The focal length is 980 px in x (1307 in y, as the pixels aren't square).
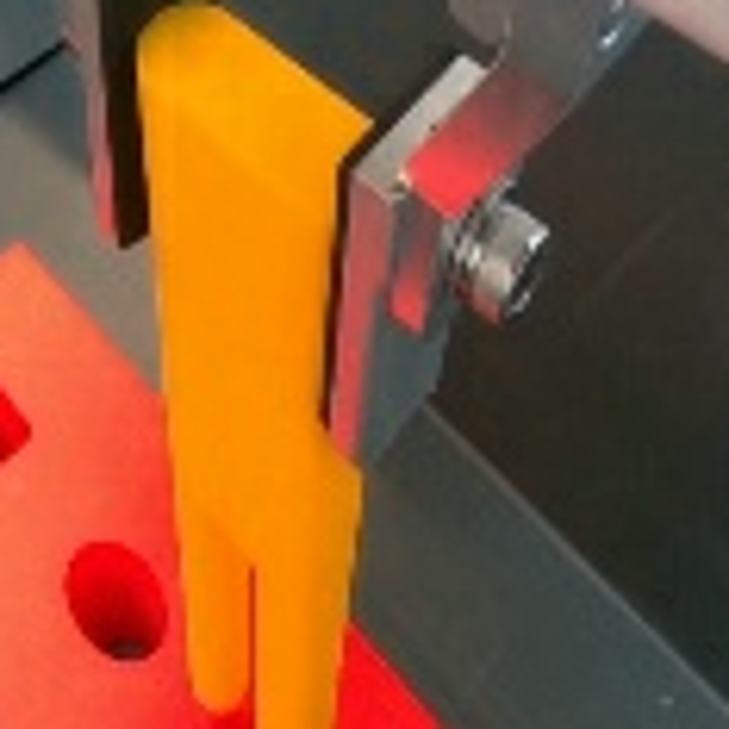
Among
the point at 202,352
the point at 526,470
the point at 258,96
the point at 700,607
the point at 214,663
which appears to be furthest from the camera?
the point at 526,470

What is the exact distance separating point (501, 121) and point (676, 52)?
7.99 inches

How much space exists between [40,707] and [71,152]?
248 mm

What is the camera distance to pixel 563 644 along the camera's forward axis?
0.355m

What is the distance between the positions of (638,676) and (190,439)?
0.231 m

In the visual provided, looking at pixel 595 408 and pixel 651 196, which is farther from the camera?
pixel 595 408

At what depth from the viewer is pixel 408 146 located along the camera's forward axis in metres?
0.118

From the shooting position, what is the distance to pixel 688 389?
32.7 cm

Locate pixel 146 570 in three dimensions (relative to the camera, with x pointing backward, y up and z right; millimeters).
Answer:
(-301, -49, -69)

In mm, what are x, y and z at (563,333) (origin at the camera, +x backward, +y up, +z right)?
(-350, 7, 67)

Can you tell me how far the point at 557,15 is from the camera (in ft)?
0.353

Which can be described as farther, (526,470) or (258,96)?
(526,470)

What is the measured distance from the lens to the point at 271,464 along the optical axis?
157mm

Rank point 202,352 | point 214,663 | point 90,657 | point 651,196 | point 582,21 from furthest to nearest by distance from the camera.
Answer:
1. point 651,196
2. point 90,657
3. point 214,663
4. point 202,352
5. point 582,21

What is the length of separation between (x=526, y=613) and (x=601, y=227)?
0.105 metres

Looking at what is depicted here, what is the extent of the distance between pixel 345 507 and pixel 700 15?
9.6cm

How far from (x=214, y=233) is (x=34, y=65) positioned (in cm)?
39.5

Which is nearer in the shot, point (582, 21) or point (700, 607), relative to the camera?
point (582, 21)

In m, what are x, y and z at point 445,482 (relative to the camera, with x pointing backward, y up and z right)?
(-0.385, -0.035, 0.030)

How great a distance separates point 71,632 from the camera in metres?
0.284

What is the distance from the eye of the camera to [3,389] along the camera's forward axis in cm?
32.7

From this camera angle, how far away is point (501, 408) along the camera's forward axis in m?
0.379

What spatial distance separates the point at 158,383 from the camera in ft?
1.302
